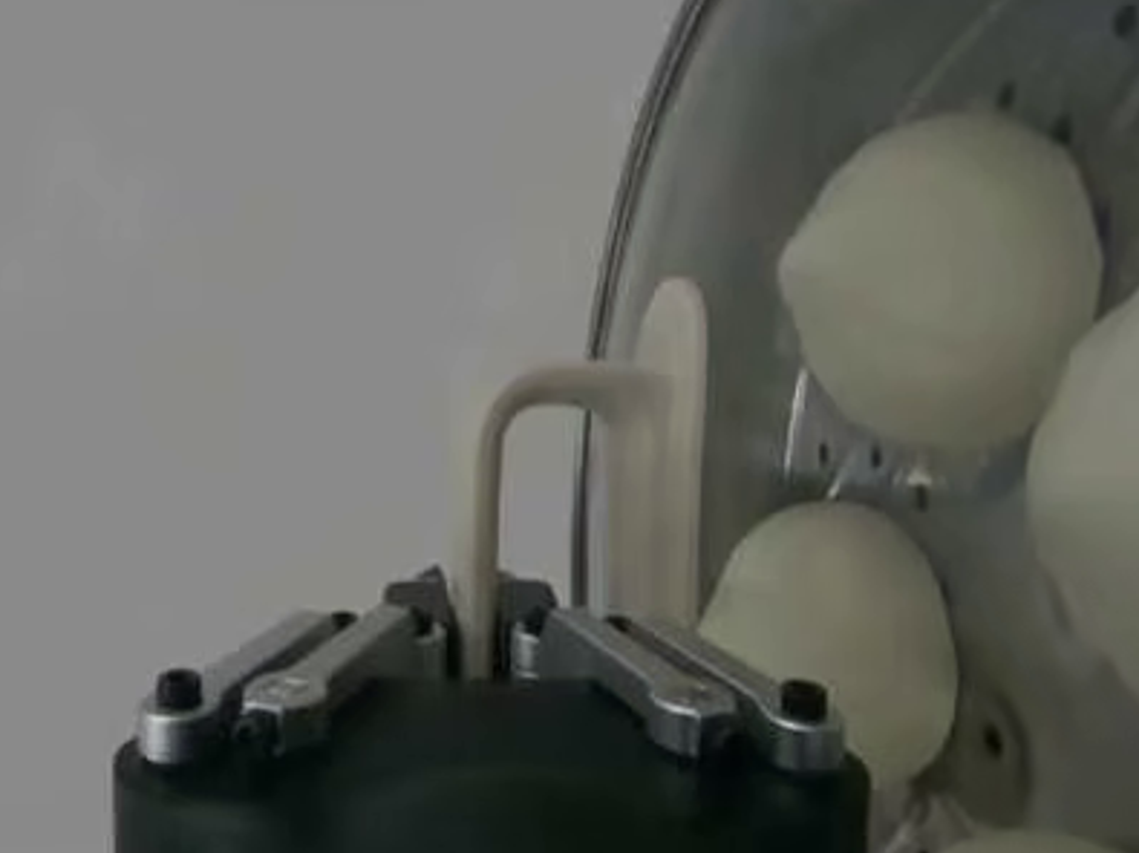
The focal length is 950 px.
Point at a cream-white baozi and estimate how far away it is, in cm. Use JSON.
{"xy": [938, 269], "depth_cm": 22.8}
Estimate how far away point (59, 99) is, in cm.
50.8
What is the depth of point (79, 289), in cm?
50.8
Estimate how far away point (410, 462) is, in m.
0.504
